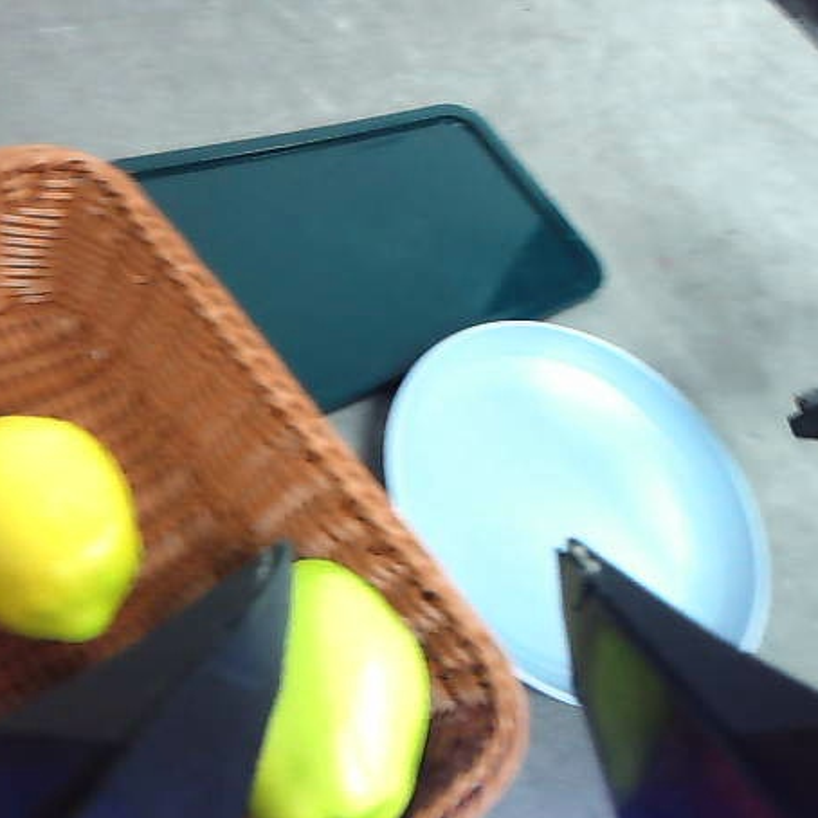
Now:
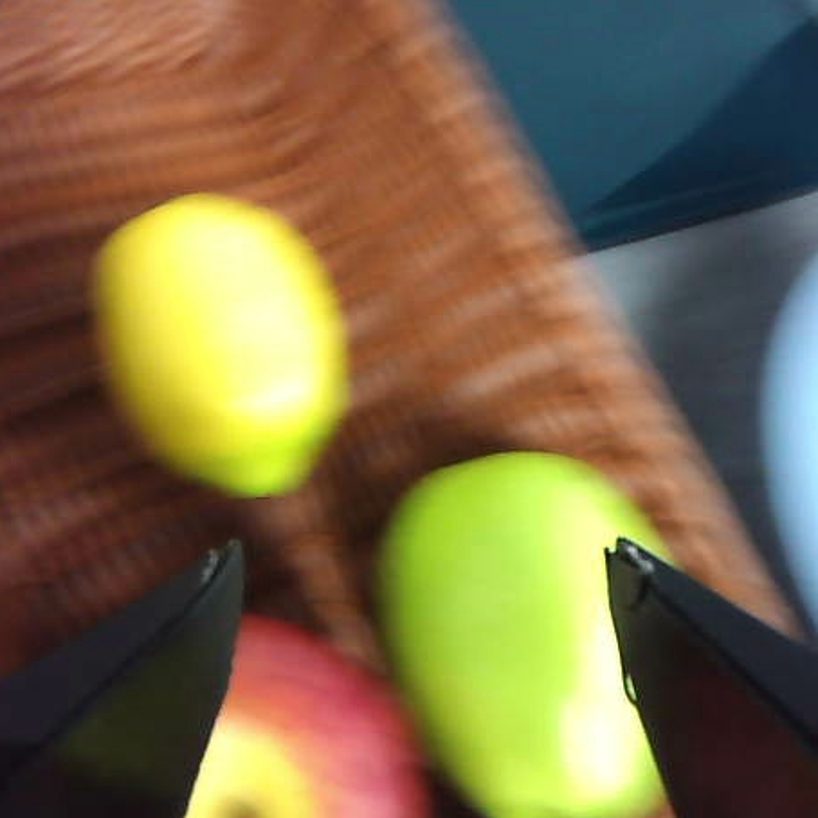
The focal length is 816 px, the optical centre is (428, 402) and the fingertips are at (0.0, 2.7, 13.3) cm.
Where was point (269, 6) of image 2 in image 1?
[69, 252]
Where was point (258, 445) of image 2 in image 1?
[78, 595]
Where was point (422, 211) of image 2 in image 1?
[205, 390]
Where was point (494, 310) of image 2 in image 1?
[273, 455]
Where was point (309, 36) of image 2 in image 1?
[101, 272]
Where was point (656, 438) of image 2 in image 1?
[403, 532]
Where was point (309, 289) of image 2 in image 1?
[107, 470]
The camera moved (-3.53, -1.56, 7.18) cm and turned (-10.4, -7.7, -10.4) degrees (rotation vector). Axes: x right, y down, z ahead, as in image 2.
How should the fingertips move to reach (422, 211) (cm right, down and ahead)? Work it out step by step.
Same point in image 1: (205, 390)
Lens distortion: small
With the camera's turn undone = (205, 390) rotated by (10.4, 7.7, 10.4) degrees = (334, 212)
Shift in x = 334 − 422 = -88 px
Pixels from centre = 334 − 428 = -94 px
Depth = (focal length × move right − pixels from centre × move ahead) ÷ shift = (816 × (-3.53) − (-94) × 7.18) ÷ (-88) = (-2880.48 − (-674.92)) ÷ (-88) = -2205.56 ÷ (-88) = 25.1 cm
Right of the camera = (x − centre x) × depth ÷ focal length = (422 − 428) × 25.1 ÷ 816 = -0.2 cm
Down from the camera = (y − centre y) × depth ÷ focal length = (211 − 402) × 25.1 ÷ 816 = -5.9 cm
Offset = (right, down, depth) − fingertips = (-0.2, -5.9, 25.1) − (0.0, 2.7, 13.3) = (-0.2, -8.6, 11.8) cm
Would closing now pinch that exact spot? no
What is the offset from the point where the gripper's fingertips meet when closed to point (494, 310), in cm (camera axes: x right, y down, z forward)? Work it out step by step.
Same point in image 1: (273, 455)
Lens distortion: small
With the camera's turn undone = (273, 455) rotated by (10.4, 7.7, 10.4) degrees = (390, 289)
Shift in x = 390 − 494 = -104 px
Pixels from centre = 390 − 428 = -38 px
Depth = (focal length × move right − pixels from centre × move ahead) ÷ shift = (816 × (-3.53) − (-38) × 7.18) ÷ (-104) = (-2880.48 − (-272.84)) ÷ (-104) = -2607.64 ÷ (-104) = 25.1 cm
Right of the camera = (x − centre x) × depth ÷ focal length = (494 − 428) × 25.1 ÷ 816 = 2.0 cm
Down from the camera = (y − centre y) × depth ÷ focal length = (310 − 402) × 25.1 ÷ 816 = -2.8 cm
Offset = (right, down, depth) − fingertips = (2.0, -2.8, 25.1) − (0.0, 2.7, 13.3) = (2.0, -5.5, 11.8) cm
Would closing now pinch that exact spot? no
